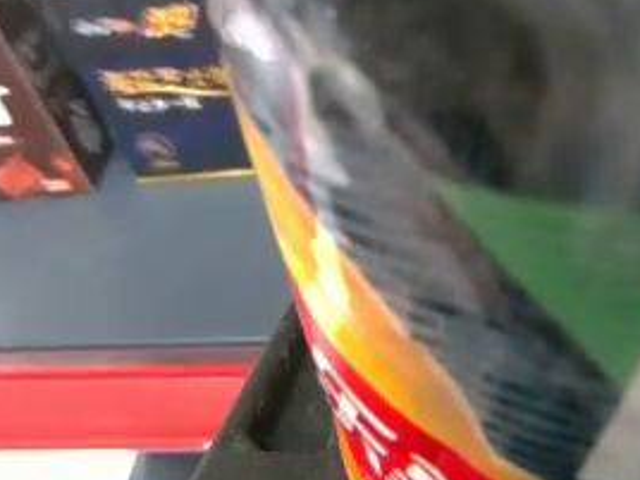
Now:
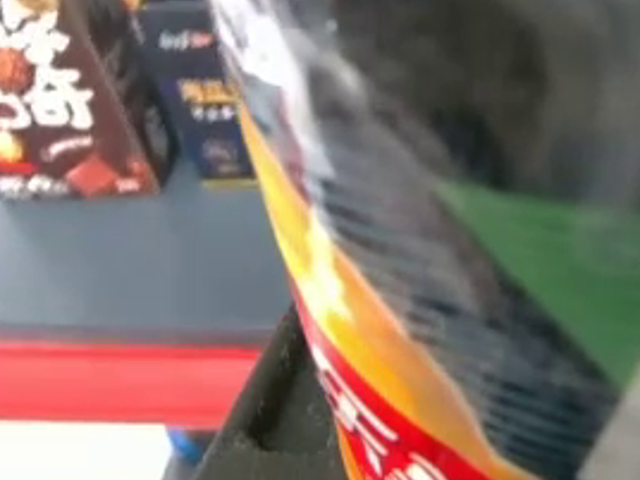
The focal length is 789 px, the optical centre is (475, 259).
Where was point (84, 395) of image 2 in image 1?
[17, 421]
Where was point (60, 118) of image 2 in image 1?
out of view
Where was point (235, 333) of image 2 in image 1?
[178, 348]
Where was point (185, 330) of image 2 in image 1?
[123, 347]
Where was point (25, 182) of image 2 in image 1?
out of view
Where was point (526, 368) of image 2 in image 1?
on the gripper
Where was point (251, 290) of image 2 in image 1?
[196, 299]
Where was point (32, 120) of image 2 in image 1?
out of view
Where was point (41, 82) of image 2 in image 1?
out of view
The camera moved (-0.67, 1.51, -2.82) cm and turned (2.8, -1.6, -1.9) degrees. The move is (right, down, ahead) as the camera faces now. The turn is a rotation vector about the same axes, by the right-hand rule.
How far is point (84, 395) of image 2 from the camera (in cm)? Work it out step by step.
Match in image 1: (17, 421)
Lens distortion: too large to triangulate
Estimated depth: about 35.1 cm
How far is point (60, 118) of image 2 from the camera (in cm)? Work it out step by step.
Match in image 1: out of view, so can't triangulate
Estimated depth: about 37.3 cm
